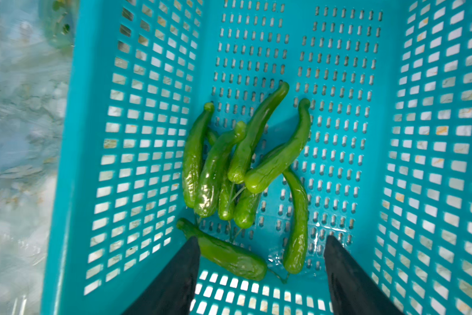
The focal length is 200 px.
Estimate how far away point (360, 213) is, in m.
0.193
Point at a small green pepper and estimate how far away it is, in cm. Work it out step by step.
Position in the image: (259, 177)
Edge pixels: (252, 192), (309, 114)
Apparent span = √((309 - 252)² + (192 - 114)²) = 97 px
Actual span ≈ 8.6 cm
Distance from the camera = focal length · actual span / apparent span = 200 · 8.6 / 97 = 17.7 cm
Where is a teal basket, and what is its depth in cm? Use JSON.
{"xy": [397, 42], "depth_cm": 19.3}
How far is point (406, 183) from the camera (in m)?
0.164
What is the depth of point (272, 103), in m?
0.194
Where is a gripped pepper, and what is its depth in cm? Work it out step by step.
Position in the image: (213, 174)
Edge pixels: (204, 162), (226, 171)
Apparent span = √((226 - 204)² + (171 - 162)²) = 24 px
Actual span ≈ 2.2 cm
Distance from the camera = focal length · actual span / apparent span = 200 · 2.2 / 24 = 18.3 cm
